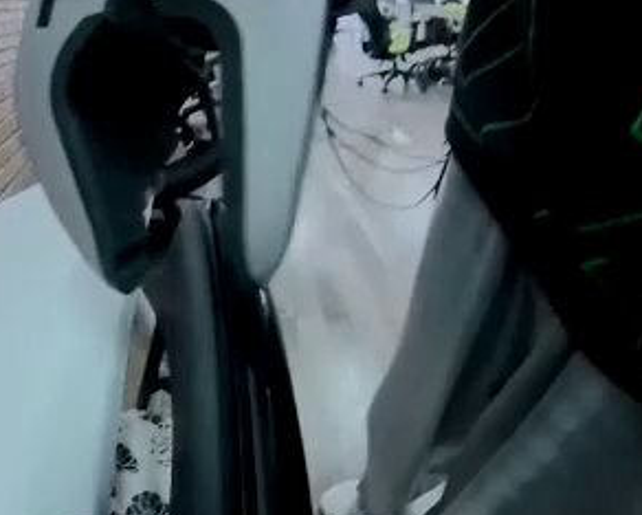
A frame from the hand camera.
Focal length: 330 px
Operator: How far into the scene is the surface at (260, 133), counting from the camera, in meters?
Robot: Estimated at 0.097 meters.
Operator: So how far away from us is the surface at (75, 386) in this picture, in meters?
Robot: Roughly 0.131 meters from the viewpoint.
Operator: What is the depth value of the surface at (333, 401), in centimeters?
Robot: Roughly 93.9 centimeters from the viewpoint.
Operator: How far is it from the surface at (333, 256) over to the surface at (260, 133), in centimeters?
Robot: That's roughly 134.9 centimeters.
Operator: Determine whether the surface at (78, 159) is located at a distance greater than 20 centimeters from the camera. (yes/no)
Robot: No.
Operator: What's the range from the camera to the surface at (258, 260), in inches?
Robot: I'd say 4.2 inches.
